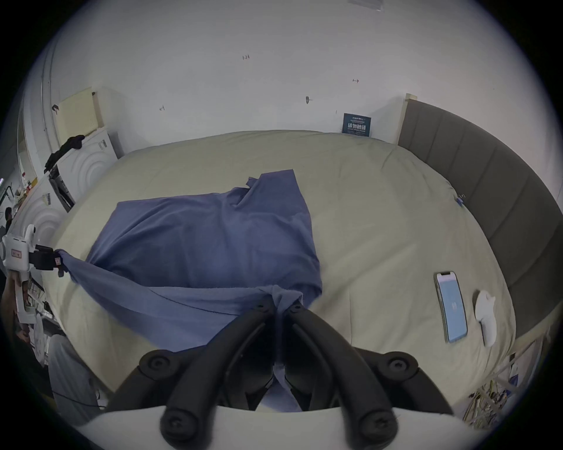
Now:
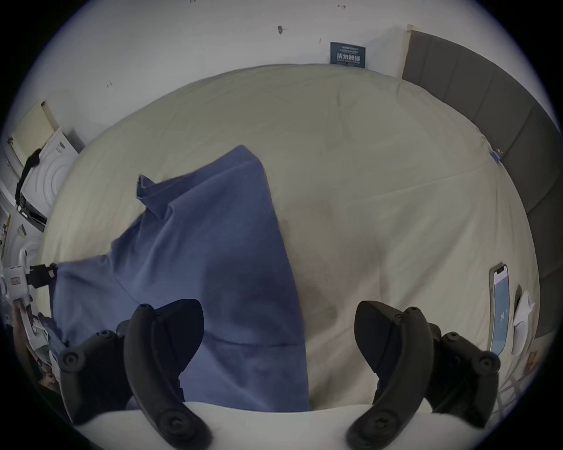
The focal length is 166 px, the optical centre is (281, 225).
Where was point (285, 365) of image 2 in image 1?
[302, 292]
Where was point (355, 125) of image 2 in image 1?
[345, 191]
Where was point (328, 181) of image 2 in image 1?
[326, 220]
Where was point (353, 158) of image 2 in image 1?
[340, 210]
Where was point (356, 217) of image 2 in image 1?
[337, 236]
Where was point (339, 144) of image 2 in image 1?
[334, 202]
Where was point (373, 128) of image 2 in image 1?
[356, 192]
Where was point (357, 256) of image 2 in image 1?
[336, 250]
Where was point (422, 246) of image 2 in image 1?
[372, 251]
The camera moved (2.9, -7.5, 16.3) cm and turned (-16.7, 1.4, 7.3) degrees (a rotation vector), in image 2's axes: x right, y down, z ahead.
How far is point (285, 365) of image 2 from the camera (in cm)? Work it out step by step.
Same point in image 1: (302, 292)
Lens distortion: too large to triangulate
Depth by eye ≈ 9.0 cm
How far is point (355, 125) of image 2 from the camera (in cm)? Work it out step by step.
Same point in image 1: (345, 191)
Lens distortion: too large to triangulate
Depth by eye ≈ 19.6 cm
